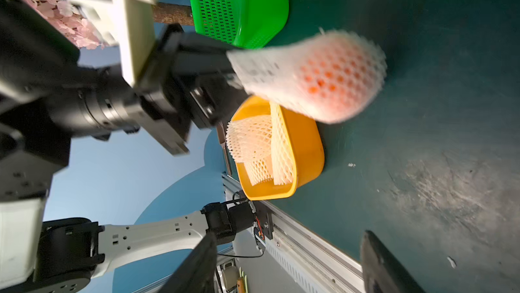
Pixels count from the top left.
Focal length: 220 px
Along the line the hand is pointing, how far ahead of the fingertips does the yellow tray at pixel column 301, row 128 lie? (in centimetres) around 21.2 centimetres
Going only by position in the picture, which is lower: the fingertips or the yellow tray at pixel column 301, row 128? the fingertips
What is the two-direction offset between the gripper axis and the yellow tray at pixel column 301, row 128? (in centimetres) right by 2.3 centimetres, then down by 5.6 centimetres
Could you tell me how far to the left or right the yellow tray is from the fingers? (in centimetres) right by 2.3 centimetres
